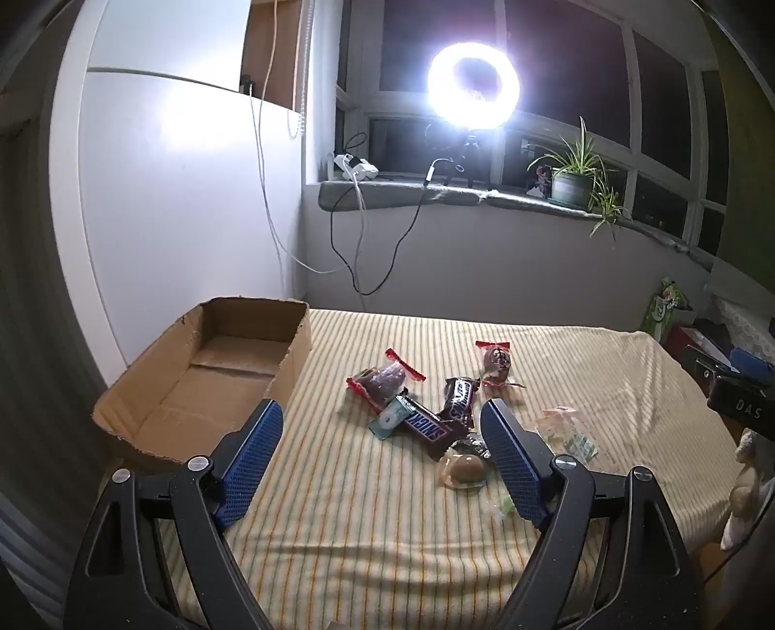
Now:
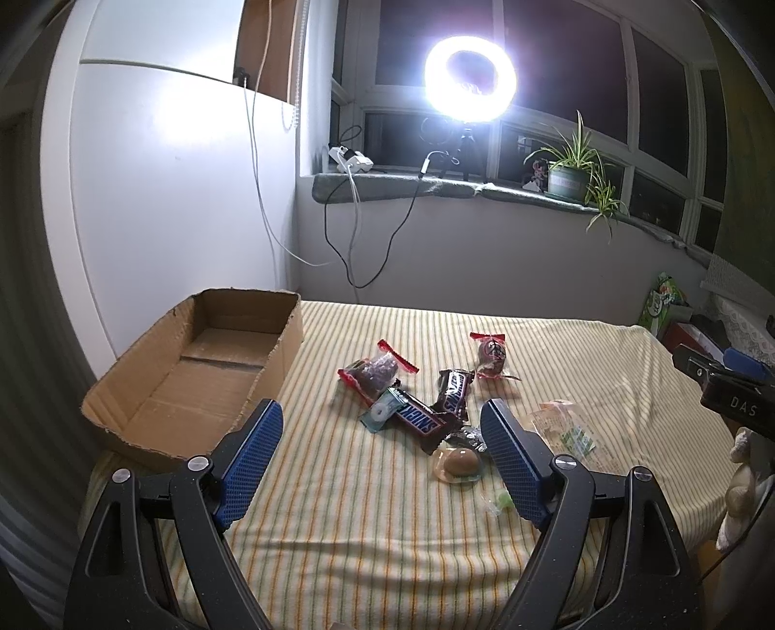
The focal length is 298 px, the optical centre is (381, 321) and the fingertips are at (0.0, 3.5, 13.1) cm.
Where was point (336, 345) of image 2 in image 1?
[344, 353]
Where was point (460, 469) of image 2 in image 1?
[466, 475]
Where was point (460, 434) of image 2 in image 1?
[466, 441]
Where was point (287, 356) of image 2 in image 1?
[296, 364]
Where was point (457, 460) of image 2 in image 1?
[463, 466]
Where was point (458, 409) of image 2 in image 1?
[465, 417]
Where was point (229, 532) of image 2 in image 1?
[239, 536]
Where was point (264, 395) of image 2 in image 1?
[266, 397]
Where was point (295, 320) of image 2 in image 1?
[304, 329]
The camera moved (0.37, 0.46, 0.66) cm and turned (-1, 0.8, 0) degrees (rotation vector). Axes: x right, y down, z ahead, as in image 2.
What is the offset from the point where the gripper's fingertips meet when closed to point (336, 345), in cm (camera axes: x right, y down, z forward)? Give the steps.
In image 1: (344, 353)
Lens distortion: small
Corrected for the turn = (344, 353) rotated by (1, -0.8, 0) degrees = (340, 348)
Shift in x = 340 - 336 = 4 px, too small to triangulate
Depth ~ 38.1 cm
Right of the camera = (x - centre x) * depth / focal length = (336 - 381) * 38.1 / 298 = -5.8 cm
Down from the camera = (y - centre y) * depth / focal length = (345 - 321) * 38.1 / 298 = 3.1 cm
From the fingertips = (right, down, depth) - fingertips = (-5.8, 3.1, 38.1) - (0.0, 3.5, 13.1) = (-5.8, -0.4, 25.0) cm
Between the fingers? no
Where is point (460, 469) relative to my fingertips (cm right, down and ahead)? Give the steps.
In image 1: (466, 475)
Lens distortion: too large to triangulate
Depth ~ 21.4 cm
Right of the camera ~ 6.5 cm
Down from the camera ~ 12.0 cm
From the fingertips = (right, down, depth) - fingertips = (6.5, 12.0, 21.4) - (0.0, 3.5, 13.1) = (6.5, 8.5, 8.3) cm
Between the fingers? no
